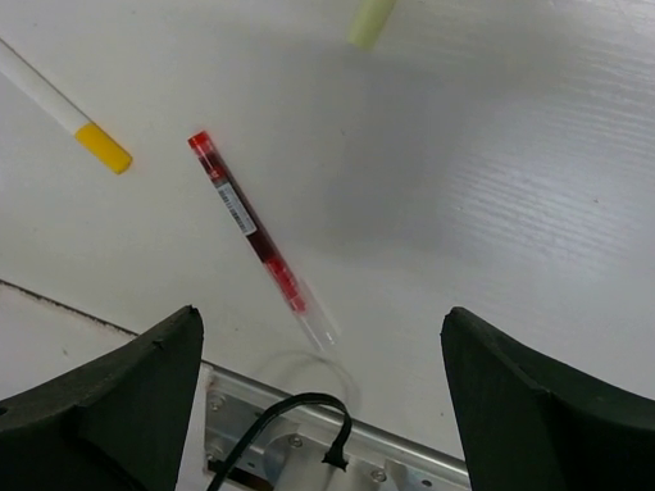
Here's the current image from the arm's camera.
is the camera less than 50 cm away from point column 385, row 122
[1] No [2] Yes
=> 2
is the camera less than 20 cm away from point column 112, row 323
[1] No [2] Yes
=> 1
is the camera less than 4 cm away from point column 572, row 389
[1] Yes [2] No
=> 2
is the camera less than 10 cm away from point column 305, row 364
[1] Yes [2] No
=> 2
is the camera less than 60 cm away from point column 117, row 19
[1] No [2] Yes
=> 2
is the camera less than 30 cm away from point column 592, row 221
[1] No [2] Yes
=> 2
